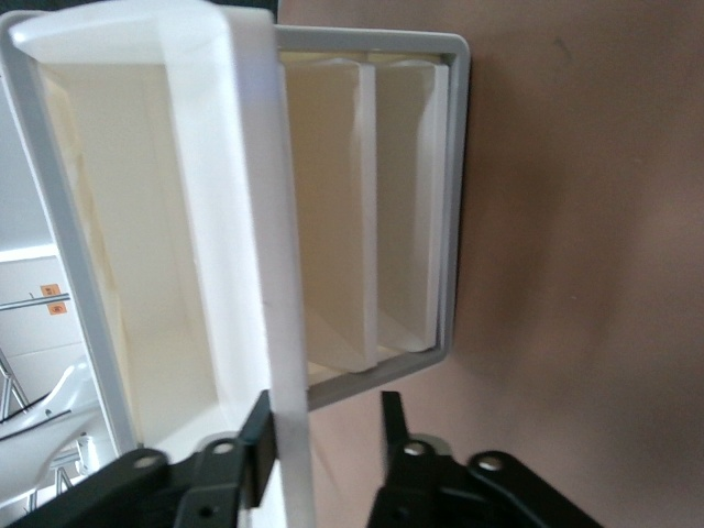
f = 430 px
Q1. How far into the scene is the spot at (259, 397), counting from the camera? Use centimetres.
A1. 15.3

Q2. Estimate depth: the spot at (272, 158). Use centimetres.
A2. 12.2

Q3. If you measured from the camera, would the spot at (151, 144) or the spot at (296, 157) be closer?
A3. spot at (151, 144)

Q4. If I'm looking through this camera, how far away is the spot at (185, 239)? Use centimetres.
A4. 29.1

